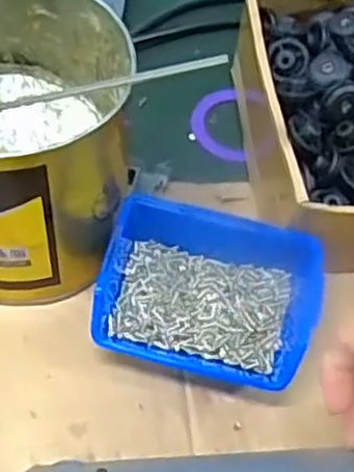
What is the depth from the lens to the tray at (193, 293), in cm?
38.3
